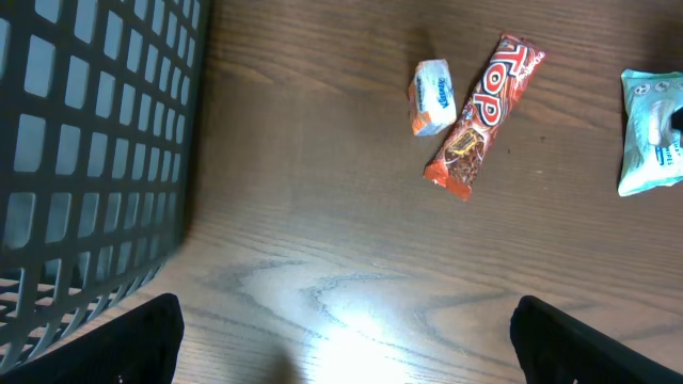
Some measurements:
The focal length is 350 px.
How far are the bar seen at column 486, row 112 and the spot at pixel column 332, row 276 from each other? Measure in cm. I get 22.6 centimetres.
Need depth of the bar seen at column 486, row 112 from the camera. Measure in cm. Its depth is about 33.8 centimetres.
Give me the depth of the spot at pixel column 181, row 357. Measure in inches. That's 14.5 inches.
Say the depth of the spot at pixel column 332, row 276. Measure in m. About 0.364 metres.
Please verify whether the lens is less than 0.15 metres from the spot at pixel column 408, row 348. Nope
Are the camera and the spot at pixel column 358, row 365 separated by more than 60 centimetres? Nope
